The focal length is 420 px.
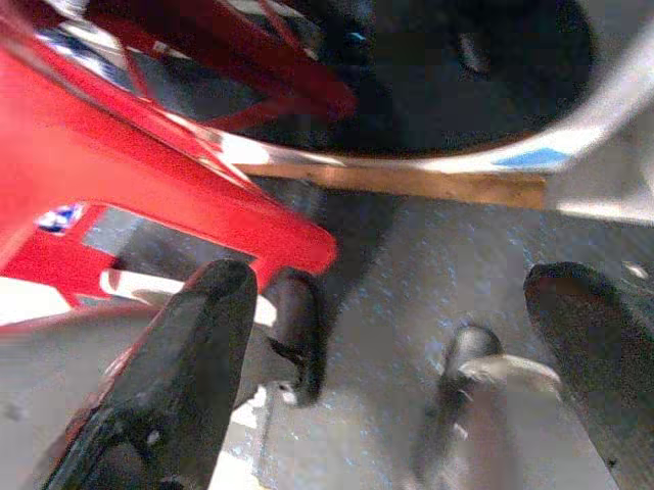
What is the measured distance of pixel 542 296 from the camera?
94 millimetres

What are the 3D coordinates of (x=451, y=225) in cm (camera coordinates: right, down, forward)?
(17.4, -2.1, 58.3)

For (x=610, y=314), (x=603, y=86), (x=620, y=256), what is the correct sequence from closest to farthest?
1. (x=610, y=314)
2. (x=603, y=86)
3. (x=620, y=256)

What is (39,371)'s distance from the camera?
0.17m

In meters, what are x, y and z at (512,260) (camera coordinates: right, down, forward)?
(0.249, 0.028, 0.556)

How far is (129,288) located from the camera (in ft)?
2.33

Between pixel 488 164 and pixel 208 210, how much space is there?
39.2cm

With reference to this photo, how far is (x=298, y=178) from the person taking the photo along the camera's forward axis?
0.69 metres

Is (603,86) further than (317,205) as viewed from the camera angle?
No

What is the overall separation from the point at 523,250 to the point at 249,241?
14.35 inches

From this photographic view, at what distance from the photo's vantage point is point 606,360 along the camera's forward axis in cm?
7.3

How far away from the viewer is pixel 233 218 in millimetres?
398

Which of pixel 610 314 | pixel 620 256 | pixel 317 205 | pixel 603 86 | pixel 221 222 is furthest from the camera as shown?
pixel 317 205

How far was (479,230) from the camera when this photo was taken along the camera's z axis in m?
0.57

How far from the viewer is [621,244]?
0.52 meters

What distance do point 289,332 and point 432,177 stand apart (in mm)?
324

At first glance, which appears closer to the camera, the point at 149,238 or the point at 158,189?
the point at 158,189

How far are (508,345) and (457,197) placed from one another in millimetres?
228

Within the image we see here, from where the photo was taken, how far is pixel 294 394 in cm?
57.9

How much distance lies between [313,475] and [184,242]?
41.6cm

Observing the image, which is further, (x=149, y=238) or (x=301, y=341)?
(x=149, y=238)

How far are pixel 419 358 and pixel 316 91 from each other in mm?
387

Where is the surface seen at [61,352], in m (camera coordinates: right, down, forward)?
(-0.117, 0.050, 0.181)
